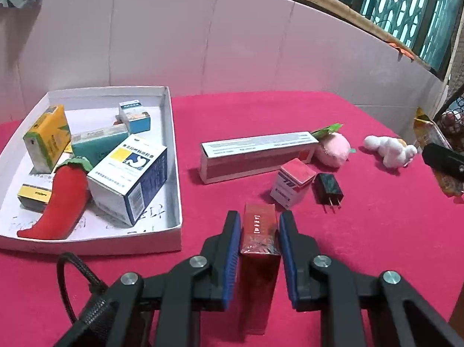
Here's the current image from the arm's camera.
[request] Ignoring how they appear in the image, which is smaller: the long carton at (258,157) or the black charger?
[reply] The black charger
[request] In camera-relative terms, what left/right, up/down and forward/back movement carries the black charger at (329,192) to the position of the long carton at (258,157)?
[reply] 9.3 centimetres left, 4.6 centimetres up, 0.6 centimetres forward
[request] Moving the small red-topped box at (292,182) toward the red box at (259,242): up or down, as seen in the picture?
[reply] Down
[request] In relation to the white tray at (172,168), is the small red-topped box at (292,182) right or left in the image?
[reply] Right
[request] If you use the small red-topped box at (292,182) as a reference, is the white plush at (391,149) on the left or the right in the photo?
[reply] Right
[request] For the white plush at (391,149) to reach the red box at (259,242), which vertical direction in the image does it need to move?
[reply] Down
